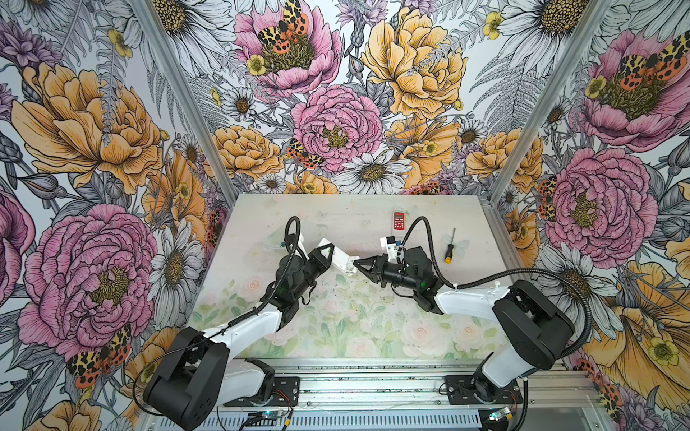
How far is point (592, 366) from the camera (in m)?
0.78
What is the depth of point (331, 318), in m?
0.89
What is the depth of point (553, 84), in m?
0.87
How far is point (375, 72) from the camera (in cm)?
87.2
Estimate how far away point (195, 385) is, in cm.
41.8
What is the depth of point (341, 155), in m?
1.10
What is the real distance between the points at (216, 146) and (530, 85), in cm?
113.9
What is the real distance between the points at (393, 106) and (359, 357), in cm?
82.9
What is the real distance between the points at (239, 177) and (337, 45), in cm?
67.4
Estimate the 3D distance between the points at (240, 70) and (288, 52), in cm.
16.4
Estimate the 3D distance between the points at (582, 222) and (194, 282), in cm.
127.0
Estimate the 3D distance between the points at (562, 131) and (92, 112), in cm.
127.4
